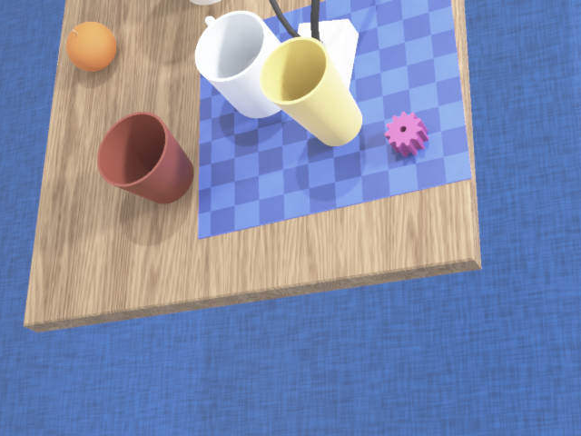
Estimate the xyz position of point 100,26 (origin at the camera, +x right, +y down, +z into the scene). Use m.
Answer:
(-0.227, -0.228, 1.219)

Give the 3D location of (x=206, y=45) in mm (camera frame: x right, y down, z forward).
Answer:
(-90, -184, 1093)

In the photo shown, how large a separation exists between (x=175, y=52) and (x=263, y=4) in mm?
120

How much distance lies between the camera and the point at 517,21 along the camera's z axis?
81.04 inches

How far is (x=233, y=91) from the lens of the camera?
3.497 ft

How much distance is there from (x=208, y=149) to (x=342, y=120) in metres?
0.184

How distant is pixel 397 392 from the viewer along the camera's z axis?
1864 mm

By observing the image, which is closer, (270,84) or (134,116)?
(270,84)

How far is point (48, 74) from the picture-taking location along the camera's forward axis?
8.499ft

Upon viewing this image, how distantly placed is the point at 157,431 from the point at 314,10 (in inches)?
48.59

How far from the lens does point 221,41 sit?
3.633ft

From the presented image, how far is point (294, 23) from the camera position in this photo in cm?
114.7

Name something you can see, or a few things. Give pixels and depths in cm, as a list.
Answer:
- mug [233, 55]: 113.1 cm
- cup [302, 76]: 103.1 cm
- gear [407, 133]: 100.0 cm

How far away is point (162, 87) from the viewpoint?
3.926ft

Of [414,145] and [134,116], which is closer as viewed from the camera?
[414,145]

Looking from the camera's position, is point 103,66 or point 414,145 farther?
point 103,66

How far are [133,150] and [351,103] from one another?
0.851ft

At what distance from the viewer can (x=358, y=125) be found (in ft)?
3.438
